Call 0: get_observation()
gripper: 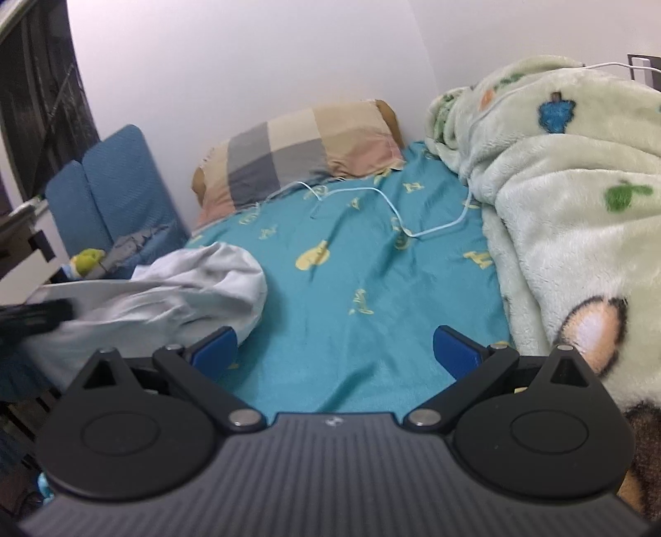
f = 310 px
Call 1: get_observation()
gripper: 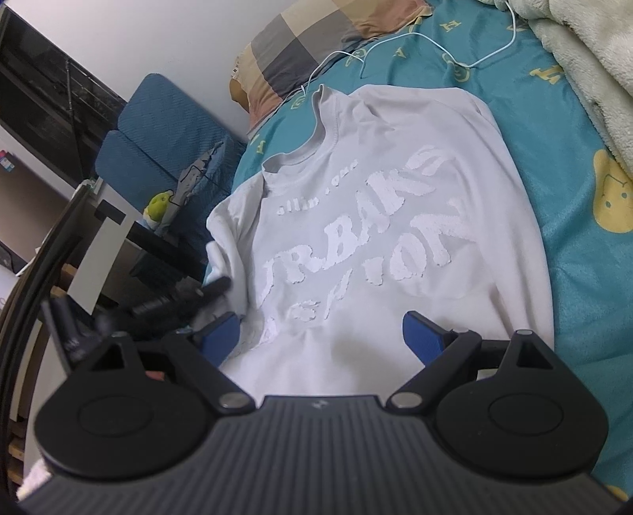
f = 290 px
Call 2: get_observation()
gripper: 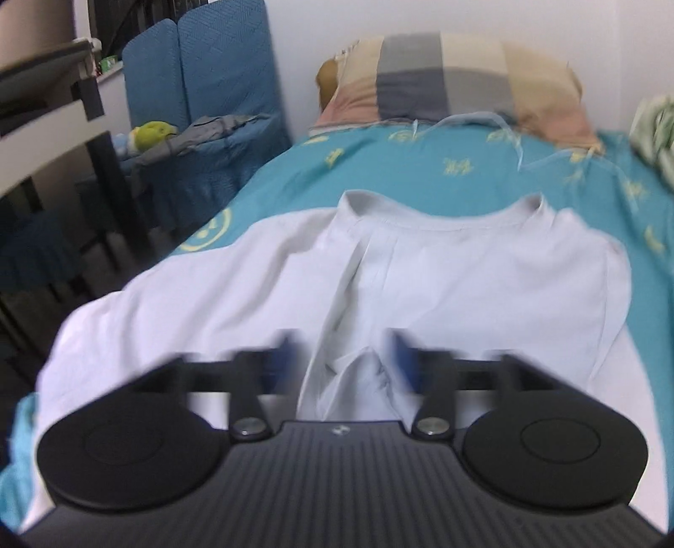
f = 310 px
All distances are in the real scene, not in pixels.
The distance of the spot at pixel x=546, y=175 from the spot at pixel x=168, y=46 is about 1296 millimetres.
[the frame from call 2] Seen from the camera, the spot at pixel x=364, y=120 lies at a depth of 681 millimetres.
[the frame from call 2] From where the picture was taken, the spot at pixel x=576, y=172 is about 393 millimetres away.
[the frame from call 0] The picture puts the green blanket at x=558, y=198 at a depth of 176 millimetres.
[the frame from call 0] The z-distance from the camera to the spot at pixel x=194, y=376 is 71 millimetres.
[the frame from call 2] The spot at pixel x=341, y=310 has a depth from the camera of 188 millimetres.
